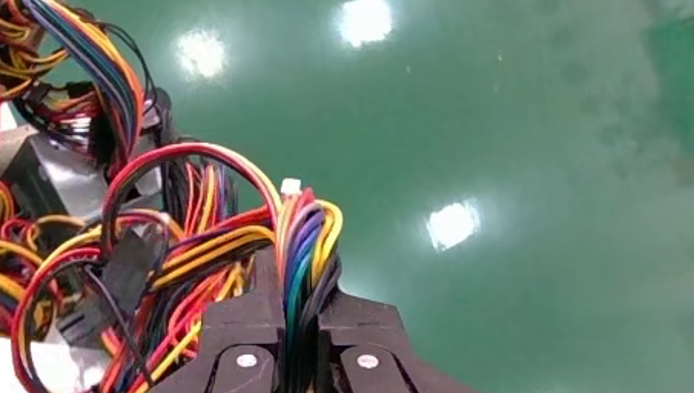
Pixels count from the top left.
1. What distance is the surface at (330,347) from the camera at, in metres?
0.122
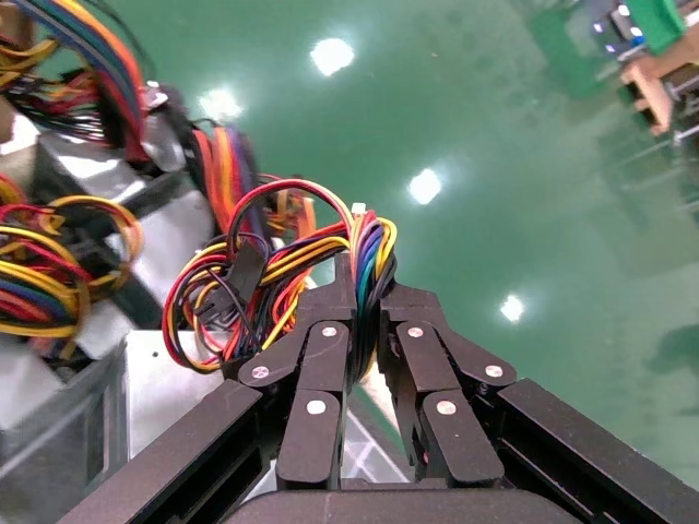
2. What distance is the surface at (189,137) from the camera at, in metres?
0.327
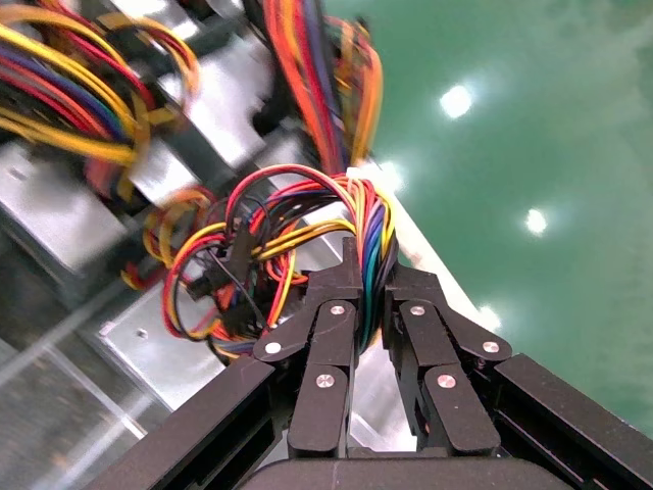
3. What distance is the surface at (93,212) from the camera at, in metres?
0.227
